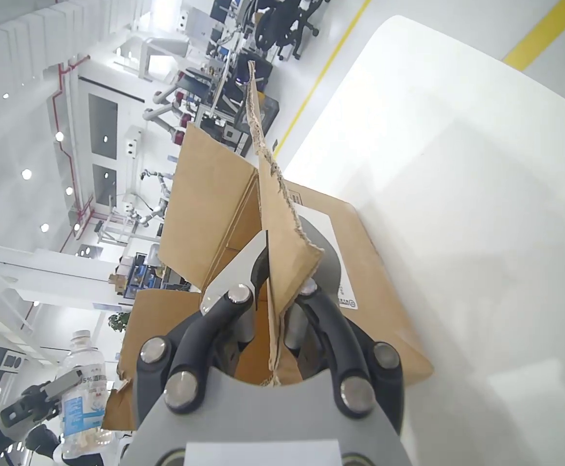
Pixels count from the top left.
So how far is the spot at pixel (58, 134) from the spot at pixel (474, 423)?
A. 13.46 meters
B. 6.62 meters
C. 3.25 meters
B
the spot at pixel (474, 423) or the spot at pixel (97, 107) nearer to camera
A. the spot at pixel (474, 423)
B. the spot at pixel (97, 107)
A
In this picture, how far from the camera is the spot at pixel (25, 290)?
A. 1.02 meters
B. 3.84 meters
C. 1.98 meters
B
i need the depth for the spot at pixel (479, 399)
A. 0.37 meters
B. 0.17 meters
B
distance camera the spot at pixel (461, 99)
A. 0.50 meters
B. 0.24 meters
B
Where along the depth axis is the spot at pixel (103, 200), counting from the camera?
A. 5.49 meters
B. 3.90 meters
A
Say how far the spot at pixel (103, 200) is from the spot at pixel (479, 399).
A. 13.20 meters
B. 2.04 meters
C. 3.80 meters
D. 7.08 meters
D
